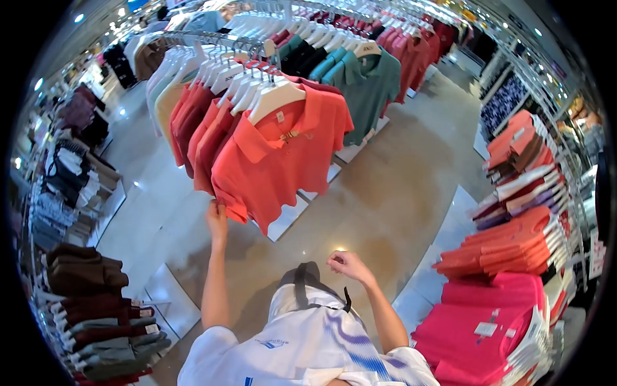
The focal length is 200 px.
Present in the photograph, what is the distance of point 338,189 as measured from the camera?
1702 millimetres

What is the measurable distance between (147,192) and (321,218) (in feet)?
6.569

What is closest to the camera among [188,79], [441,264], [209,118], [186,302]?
[209,118]

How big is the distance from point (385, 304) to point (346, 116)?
0.524 m

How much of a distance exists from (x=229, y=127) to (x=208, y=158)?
3.42 inches

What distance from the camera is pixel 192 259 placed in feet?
4.723

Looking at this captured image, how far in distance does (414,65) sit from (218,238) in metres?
1.356

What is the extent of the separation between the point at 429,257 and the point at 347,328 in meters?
1.536

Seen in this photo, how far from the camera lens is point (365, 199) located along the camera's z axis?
166.9cm

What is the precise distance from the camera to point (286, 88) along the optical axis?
1.178 feet

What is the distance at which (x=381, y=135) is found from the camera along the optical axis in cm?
215.1

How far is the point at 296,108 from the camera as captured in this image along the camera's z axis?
17.48 inches

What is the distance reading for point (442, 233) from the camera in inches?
64.15

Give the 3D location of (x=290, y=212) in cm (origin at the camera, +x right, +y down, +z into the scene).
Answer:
(-18.0, 12.8, 160.2)

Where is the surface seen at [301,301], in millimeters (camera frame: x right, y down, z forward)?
(-32, 303, 514)

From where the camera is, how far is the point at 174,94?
1.650 feet

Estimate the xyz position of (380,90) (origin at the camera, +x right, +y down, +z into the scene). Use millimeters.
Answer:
(292, -457, 726)

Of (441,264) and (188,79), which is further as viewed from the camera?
(441,264)

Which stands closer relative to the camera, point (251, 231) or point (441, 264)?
point (441, 264)

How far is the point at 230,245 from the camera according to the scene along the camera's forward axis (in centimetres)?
139.8

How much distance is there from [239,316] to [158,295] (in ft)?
2.731

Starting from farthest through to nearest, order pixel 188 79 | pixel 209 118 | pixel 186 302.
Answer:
pixel 186 302 > pixel 188 79 > pixel 209 118

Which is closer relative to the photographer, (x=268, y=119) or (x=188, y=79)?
(x=268, y=119)
